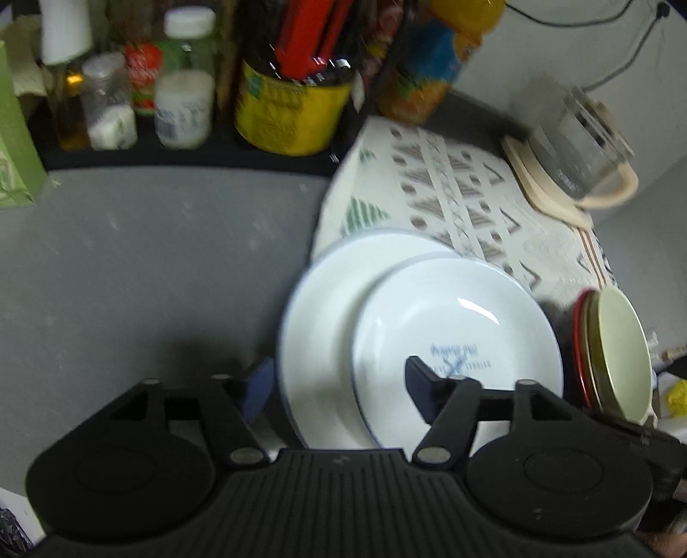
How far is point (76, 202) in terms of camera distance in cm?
21.4

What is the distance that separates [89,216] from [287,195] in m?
0.190

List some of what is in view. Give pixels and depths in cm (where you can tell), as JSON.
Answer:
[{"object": "BAKERY plate", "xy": [451, 325], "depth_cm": 25.1}, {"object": "pale green bowl", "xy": [618, 352]}]

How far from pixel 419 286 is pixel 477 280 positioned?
66 millimetres

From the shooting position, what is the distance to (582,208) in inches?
19.42

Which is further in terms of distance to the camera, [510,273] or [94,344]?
[510,273]

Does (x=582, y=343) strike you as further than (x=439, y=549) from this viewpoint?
Yes

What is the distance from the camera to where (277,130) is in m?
0.250

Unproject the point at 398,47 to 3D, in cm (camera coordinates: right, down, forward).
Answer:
(4.3, -17.6, 18.4)

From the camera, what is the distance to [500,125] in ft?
1.595

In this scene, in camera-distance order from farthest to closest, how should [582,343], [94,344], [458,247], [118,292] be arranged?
[458,247] → [582,343] → [118,292] → [94,344]

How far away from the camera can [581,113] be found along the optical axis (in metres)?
0.328

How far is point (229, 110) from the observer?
0.266 m

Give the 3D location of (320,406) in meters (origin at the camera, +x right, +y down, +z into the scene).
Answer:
(-0.013, 0.073, 0.187)

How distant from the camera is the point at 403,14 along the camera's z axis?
16.5 cm

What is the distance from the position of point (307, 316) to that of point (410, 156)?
274 mm

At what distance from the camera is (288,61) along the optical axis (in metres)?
0.192

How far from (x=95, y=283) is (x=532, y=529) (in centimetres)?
28.3
